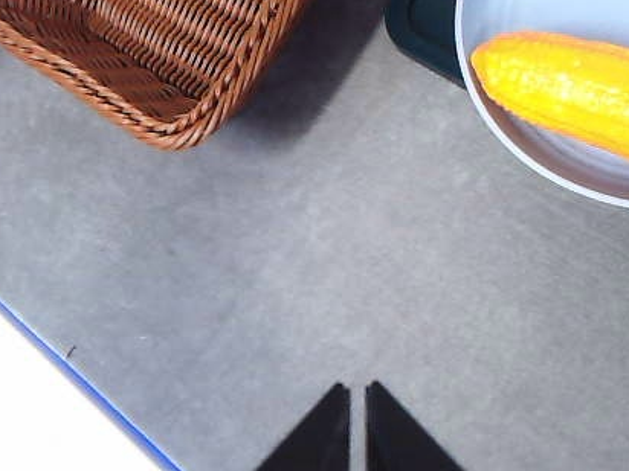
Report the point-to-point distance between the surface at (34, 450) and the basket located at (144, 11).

27.2 centimetres

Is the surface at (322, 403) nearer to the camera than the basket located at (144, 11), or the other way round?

The surface at (322, 403)

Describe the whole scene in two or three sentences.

A brown woven basket sits at the upper left of a grey surface, and a pale round dish holding a yellow ear of corn is at the upper right, with a dark object partly visible beside it. The dark tips of a gripper show at the bottom edge. A blue edge borders the surface at the lower left, with a bright white area beyond it.

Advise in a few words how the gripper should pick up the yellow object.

Grip gently across its narrow middle.

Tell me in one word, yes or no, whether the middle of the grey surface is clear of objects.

Yes

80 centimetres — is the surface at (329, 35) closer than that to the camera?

Yes

